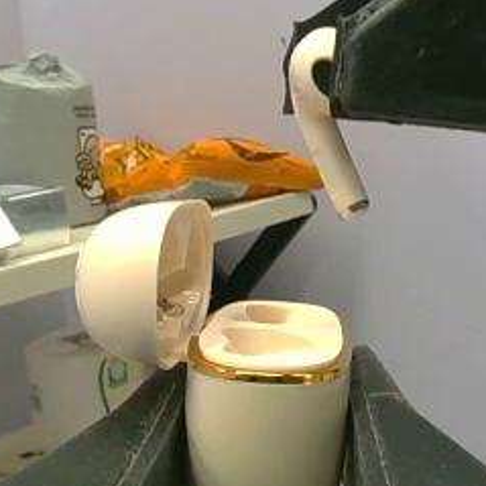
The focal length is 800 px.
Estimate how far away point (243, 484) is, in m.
0.084
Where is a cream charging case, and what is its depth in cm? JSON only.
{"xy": [269, 362], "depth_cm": 10.7}
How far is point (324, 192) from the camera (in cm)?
79.4
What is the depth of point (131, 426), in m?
0.102
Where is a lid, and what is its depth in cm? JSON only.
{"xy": [147, 257], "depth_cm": 11.4}
